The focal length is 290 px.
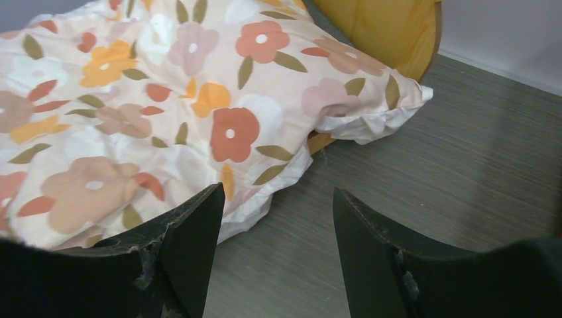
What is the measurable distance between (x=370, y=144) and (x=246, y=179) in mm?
234

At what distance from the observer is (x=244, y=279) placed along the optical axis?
36.3 centimetres

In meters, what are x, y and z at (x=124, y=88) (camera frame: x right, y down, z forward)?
(-0.184, -0.083, 0.332)

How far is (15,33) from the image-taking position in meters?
0.362

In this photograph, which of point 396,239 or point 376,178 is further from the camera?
point 376,178

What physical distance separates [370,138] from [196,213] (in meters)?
0.263

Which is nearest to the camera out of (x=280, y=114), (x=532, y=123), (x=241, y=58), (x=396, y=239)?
(x=396, y=239)

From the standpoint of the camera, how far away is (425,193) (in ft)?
1.293

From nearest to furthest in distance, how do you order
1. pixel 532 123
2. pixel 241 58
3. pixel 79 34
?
pixel 241 58, pixel 79 34, pixel 532 123

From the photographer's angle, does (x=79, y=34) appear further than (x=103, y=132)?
Yes

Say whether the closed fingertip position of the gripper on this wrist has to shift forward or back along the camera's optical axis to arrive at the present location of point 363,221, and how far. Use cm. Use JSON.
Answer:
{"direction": "back", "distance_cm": 5.5}

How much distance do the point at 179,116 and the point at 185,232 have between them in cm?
23.8

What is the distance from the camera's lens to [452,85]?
18.13 inches

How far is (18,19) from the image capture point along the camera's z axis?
20.05 inches

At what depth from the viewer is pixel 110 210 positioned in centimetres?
23.3

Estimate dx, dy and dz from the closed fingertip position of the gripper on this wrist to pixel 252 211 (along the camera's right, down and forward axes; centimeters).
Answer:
(-2.7, 3.4, 13.5)

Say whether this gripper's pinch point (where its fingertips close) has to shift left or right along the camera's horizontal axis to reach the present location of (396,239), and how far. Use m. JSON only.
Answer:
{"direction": "right", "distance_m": 0.034}

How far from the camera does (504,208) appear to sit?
381 millimetres

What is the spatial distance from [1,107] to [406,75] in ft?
1.467

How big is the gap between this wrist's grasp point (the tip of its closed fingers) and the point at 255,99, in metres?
0.135

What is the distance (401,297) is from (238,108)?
0.224 m

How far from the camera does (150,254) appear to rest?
0.068 meters

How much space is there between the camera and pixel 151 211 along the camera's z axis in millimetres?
244

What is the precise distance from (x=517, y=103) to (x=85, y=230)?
585mm

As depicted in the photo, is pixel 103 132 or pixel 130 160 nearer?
pixel 130 160

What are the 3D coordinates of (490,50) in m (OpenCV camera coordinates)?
(0.342, -0.180, 0.468)

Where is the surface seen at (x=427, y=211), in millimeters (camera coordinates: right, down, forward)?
(196, 70, 384)
